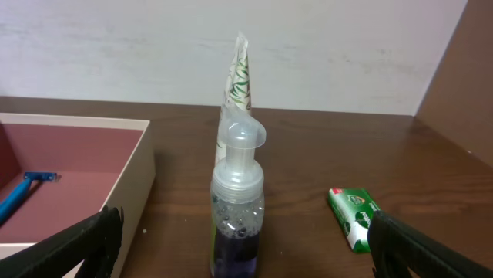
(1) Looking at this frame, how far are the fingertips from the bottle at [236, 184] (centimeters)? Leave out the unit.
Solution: 8.9
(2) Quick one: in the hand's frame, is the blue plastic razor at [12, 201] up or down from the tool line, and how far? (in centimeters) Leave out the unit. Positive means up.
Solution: -12.0
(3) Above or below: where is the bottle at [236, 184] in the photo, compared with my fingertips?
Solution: above
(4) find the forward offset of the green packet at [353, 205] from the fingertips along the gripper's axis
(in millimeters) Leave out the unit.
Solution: 183
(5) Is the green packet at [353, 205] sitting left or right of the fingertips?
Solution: right
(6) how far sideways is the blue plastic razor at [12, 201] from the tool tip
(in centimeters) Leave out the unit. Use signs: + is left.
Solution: 27.7
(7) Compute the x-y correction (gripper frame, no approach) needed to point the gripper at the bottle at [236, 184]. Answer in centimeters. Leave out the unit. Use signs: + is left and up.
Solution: [0.6, -3.6]
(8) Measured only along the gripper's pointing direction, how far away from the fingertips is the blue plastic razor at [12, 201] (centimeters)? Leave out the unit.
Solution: 16.3
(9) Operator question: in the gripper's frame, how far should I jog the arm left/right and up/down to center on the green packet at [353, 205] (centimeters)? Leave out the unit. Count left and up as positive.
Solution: [-13.8, -13.8]
